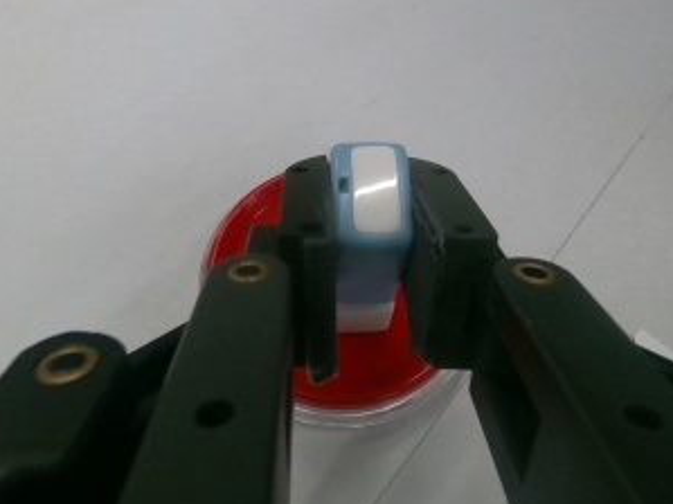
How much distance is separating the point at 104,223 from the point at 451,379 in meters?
0.12

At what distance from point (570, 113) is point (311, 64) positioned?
0.341 feet

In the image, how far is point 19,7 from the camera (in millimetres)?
213

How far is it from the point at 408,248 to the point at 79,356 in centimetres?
5.9

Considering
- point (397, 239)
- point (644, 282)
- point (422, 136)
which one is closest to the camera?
point (397, 239)

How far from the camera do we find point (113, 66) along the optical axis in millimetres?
196

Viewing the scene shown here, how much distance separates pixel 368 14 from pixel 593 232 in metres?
0.13

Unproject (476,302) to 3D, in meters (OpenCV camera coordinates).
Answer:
(0.023, 0.008, 0.082)

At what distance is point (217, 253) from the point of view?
13.4 cm

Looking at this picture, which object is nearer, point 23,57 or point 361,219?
point 361,219

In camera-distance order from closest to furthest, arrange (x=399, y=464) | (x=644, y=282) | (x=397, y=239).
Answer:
(x=397, y=239), (x=399, y=464), (x=644, y=282)

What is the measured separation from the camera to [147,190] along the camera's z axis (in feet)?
0.54

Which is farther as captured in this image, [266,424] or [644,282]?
[644,282]

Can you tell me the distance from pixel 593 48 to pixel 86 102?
0.21 metres

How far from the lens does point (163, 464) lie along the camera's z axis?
45 mm

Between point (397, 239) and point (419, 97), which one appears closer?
point (397, 239)

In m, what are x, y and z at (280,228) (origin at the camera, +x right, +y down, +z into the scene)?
(-0.010, -0.004, 0.085)

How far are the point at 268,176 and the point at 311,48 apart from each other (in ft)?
0.23

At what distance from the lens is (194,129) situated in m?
0.18

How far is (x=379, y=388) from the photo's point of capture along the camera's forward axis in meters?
0.12

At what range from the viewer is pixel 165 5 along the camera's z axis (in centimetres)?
21.6

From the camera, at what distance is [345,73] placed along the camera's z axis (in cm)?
19.7

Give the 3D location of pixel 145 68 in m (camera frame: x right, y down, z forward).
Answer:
(-0.078, -0.074, 0.196)
